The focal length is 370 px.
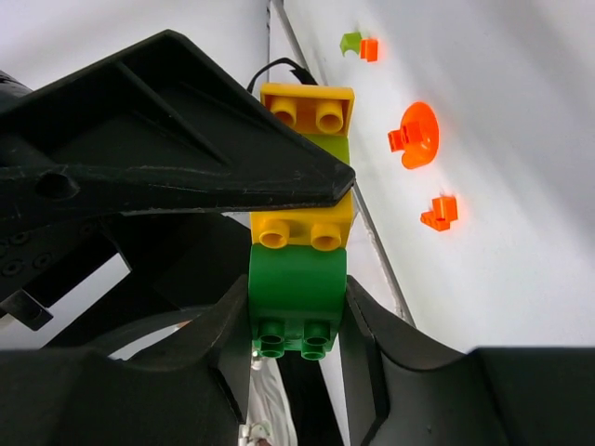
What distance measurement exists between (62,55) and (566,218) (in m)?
0.76

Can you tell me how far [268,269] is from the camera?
0.12m

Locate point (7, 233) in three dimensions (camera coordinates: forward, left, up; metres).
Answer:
(0.095, 0.078, -0.002)

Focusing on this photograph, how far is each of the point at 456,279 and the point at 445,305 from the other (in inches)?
1.29

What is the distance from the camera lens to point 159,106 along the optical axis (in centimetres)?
11.1

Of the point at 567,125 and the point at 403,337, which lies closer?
the point at 403,337

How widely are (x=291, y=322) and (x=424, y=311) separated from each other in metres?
0.24

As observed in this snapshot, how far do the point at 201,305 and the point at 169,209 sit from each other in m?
0.07

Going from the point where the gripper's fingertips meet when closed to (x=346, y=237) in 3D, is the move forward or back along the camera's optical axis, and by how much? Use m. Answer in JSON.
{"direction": "back", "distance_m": 0.030}

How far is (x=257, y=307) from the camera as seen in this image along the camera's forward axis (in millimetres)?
121

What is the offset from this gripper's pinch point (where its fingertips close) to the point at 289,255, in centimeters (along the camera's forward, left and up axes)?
(-2.7, 0.2, 1.2)

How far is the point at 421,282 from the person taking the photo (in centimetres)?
33.0

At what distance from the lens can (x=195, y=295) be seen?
6.34 inches

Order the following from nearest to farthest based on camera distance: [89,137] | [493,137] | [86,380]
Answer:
[86,380] → [89,137] → [493,137]

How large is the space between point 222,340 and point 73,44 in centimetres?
72.1

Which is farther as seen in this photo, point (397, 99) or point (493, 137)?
point (397, 99)

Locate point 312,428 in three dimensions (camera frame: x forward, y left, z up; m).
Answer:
(0.948, -0.022, -0.526)

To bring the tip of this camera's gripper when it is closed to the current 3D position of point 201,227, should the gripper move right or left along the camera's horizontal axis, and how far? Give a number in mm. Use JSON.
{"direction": "left", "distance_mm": 49}

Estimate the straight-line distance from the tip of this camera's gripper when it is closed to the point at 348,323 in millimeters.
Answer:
43

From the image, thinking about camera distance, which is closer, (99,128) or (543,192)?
(99,128)

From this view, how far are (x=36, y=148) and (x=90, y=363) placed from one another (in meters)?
0.09

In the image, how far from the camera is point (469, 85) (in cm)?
21.5

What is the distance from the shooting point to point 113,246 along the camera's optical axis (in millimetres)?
164

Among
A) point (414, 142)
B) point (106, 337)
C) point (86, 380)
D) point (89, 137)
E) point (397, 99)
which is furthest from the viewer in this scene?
point (397, 99)

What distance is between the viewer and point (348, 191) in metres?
0.11

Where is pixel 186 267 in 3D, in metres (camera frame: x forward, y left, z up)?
(0.170, 0.055, -0.018)

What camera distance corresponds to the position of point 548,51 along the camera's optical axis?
0.16m
